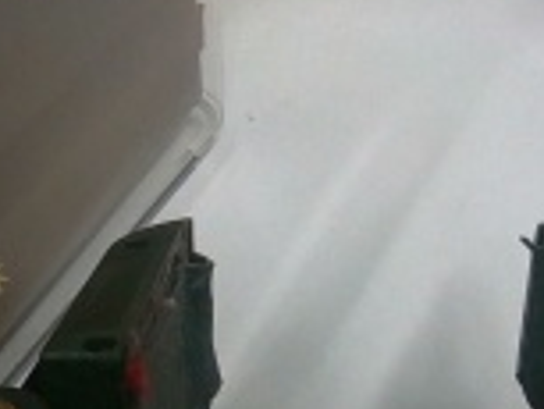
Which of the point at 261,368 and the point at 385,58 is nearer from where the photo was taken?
the point at 261,368

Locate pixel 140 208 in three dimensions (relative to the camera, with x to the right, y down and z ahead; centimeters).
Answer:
(-2.4, 0.1, 14.1)

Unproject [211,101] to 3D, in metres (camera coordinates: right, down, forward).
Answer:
(-0.012, -0.020, 0.153)

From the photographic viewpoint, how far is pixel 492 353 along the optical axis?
12.7 cm

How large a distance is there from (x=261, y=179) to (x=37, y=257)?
0.156 ft

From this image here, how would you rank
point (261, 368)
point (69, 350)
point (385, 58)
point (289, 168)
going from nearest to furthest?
point (69, 350), point (261, 368), point (289, 168), point (385, 58)

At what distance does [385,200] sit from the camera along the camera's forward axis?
0.147 metres

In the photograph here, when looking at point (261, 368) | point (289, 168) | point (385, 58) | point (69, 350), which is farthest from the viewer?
point (385, 58)

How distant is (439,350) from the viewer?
127mm

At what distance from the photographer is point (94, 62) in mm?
113

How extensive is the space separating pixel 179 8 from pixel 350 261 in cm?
5.2

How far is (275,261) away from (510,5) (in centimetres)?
9.2

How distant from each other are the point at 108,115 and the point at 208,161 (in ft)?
0.109

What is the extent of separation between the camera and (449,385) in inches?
4.84

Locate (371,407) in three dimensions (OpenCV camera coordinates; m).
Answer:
(0.016, 0.032, 0.120)

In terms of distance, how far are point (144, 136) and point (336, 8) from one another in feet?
0.225

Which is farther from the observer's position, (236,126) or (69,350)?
(236,126)

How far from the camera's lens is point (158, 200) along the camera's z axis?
5.71 inches

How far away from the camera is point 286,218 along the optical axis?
14.4 centimetres

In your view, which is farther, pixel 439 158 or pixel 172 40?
pixel 439 158

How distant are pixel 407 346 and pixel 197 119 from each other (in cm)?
5.9

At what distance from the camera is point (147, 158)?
13.8 centimetres

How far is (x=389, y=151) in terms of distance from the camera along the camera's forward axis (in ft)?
0.508
